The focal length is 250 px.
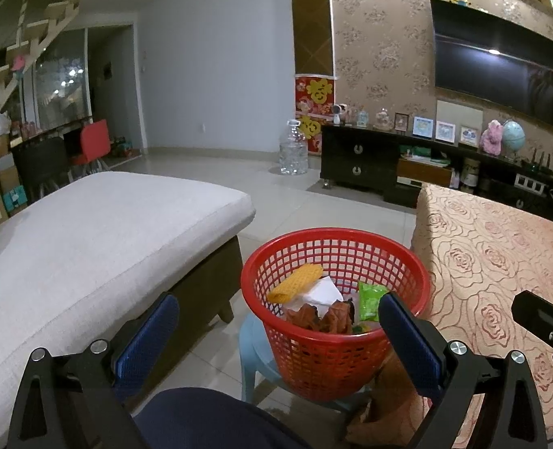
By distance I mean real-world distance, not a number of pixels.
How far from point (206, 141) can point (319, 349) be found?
109.39 inches

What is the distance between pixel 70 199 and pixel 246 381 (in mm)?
714

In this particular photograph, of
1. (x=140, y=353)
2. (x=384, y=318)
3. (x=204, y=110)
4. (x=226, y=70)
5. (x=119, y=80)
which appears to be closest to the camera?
(x=140, y=353)

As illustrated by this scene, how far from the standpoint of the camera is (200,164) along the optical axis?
240.8 centimetres

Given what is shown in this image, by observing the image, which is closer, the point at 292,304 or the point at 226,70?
the point at 292,304

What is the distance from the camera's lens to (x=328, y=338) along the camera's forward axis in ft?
0.594

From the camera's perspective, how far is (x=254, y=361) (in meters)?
0.378

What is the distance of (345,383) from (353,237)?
0.201 metres

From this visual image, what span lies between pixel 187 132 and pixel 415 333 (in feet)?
10.117

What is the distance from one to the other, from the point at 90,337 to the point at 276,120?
7.137 feet

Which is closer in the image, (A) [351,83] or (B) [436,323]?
(B) [436,323]

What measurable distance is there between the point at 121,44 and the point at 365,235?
4382 millimetres

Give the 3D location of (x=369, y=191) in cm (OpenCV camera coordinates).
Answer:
(64.8, -23.1, 165.3)

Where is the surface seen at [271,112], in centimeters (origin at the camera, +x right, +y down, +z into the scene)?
(-4.4, -101.3, 210.2)

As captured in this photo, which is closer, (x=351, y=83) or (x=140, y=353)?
(x=140, y=353)

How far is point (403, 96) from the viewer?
1497mm

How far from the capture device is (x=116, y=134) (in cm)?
346.3

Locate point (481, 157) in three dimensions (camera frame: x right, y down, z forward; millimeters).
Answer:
(1199, -397, 1066)

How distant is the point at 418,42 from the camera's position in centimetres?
122.6

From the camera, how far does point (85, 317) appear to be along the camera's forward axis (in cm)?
25.5

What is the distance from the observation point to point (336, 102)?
1781 millimetres

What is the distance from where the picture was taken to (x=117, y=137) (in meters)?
3.471

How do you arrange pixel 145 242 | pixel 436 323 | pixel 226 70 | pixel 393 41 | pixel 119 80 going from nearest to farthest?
1. pixel 436 323
2. pixel 145 242
3. pixel 393 41
4. pixel 226 70
5. pixel 119 80
